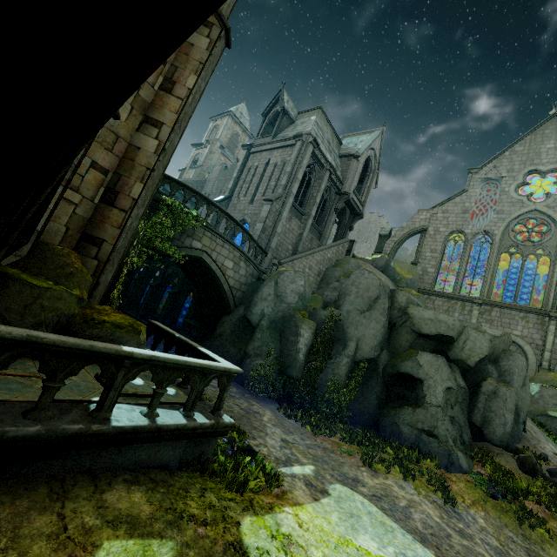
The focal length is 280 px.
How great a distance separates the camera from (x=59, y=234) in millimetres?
6781

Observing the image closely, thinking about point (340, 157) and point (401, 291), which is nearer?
point (401, 291)

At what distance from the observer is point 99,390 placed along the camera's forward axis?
14.4 feet

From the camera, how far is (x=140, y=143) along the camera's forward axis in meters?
7.62

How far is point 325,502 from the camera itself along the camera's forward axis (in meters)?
6.13

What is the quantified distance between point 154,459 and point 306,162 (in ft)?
72.6

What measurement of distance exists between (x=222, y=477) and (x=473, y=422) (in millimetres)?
13682

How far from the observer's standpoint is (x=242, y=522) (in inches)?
165

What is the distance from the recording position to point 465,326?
14109 mm

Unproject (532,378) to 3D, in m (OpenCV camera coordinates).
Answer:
(18.08, 7.10, 19.84)

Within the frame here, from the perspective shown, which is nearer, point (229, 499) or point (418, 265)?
point (229, 499)

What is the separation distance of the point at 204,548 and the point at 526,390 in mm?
17598

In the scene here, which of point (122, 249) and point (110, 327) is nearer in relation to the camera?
point (110, 327)

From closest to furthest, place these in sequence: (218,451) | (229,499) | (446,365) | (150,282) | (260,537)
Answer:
1. (260,537)
2. (229,499)
3. (218,451)
4. (446,365)
5. (150,282)

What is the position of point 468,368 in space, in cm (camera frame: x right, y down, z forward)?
(959, 454, 1405)

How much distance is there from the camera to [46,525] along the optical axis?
276 centimetres

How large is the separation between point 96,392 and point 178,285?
17.5 metres

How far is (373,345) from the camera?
14.4 meters

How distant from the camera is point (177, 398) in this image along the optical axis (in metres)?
5.29

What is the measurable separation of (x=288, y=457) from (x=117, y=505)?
5622 millimetres

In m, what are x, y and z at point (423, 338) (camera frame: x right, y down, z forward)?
(7.44, 3.11, 14.30)

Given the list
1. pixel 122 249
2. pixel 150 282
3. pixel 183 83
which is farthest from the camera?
pixel 150 282

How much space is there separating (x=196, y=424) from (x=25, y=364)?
281 cm
